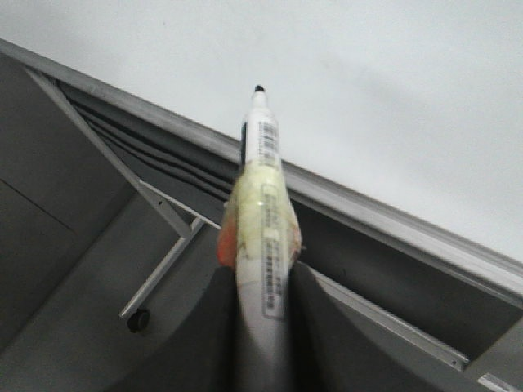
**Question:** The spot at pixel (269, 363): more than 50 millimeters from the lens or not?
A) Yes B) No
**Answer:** A

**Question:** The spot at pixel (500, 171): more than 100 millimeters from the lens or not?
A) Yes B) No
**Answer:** A

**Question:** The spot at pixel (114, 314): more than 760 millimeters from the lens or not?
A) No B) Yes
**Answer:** B

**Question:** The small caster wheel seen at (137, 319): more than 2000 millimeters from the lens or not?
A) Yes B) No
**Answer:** B

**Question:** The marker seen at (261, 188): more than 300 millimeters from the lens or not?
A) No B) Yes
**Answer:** A

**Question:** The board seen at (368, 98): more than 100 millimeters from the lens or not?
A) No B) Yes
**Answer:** B

